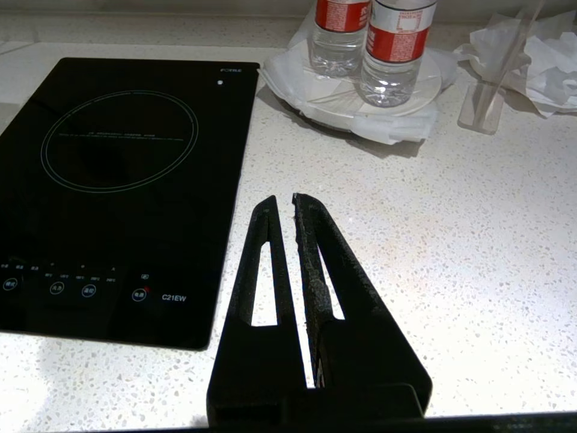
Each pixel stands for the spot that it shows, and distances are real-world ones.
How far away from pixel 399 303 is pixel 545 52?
15.89 inches

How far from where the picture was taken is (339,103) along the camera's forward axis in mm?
469

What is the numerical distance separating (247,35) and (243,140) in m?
0.226

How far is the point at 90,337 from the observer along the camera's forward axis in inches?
12.22

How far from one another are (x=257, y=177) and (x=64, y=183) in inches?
8.49

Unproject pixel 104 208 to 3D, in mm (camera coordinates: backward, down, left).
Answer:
(-393, -8, 194)

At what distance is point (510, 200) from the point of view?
42.8 cm

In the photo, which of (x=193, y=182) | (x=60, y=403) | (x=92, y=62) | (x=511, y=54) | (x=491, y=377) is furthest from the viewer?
(x=92, y=62)

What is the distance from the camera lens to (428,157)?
463mm

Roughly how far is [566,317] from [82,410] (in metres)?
0.404

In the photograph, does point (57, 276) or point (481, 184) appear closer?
point (57, 276)

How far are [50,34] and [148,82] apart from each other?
8.90 inches

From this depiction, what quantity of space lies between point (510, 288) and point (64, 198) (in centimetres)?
45.1

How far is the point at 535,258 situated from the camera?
1.257ft

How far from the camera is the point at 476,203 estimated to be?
423 mm

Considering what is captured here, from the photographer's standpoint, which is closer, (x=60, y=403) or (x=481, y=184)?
(x=60, y=403)

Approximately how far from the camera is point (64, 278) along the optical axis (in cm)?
34.1

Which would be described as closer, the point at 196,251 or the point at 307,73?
the point at 196,251

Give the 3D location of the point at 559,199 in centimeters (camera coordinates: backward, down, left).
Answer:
(-43.2, -1.8, -28.9)

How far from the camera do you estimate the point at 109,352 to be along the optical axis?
307 millimetres

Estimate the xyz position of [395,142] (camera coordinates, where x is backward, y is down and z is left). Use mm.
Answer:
(-433, -80, -115)

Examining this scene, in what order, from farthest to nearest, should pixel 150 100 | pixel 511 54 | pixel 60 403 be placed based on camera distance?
pixel 150 100
pixel 511 54
pixel 60 403

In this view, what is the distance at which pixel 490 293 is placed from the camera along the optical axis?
0.358 metres
